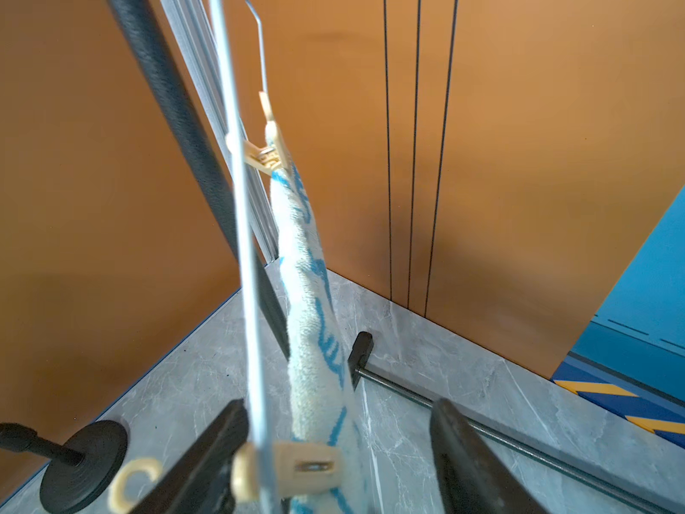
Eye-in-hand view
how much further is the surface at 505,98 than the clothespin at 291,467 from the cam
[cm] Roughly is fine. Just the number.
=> 19
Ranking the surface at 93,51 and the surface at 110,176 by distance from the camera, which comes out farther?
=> surface at 110,176
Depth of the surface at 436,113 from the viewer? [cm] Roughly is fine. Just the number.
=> 32
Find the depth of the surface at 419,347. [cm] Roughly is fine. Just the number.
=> 51
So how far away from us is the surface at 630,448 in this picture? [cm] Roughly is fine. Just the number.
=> 38
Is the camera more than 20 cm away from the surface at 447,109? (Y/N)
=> Y.
